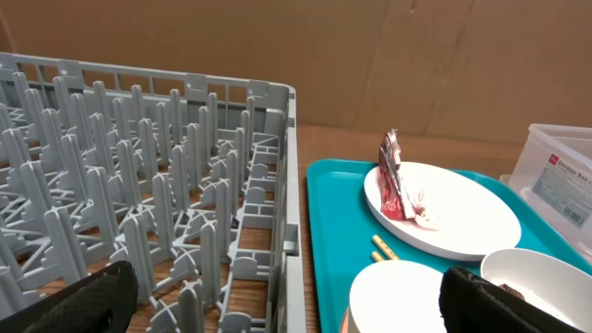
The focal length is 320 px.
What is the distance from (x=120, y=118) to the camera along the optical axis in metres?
0.410

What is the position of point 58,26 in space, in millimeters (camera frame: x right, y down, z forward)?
(-392, -230, 510)

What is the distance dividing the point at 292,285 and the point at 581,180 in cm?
39.2

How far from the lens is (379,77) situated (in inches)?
22.63

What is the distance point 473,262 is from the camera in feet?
1.101

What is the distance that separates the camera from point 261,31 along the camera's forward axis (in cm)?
52.5

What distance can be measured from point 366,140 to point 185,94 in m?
0.327

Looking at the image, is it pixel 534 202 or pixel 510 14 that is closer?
pixel 534 202

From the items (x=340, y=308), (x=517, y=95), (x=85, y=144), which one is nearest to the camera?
(x=340, y=308)

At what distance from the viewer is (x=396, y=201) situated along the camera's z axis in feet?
1.270

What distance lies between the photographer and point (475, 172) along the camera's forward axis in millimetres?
537

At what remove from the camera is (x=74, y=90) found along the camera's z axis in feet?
1.546

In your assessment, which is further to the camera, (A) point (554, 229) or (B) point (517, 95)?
(B) point (517, 95)

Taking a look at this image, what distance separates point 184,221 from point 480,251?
1.049ft

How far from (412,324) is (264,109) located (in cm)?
37.7

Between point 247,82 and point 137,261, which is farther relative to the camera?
point 247,82

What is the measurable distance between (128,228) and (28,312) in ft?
0.526

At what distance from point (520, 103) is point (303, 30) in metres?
0.440

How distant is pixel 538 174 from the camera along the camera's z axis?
0.429 metres

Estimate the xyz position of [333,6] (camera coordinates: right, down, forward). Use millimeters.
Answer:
(60, -257, 509)

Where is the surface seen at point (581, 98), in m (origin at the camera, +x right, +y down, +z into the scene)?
(0.549, -0.131, 0.615)

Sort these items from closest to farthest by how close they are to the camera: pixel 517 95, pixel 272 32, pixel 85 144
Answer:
pixel 85 144, pixel 272 32, pixel 517 95

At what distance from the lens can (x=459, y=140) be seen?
649 mm
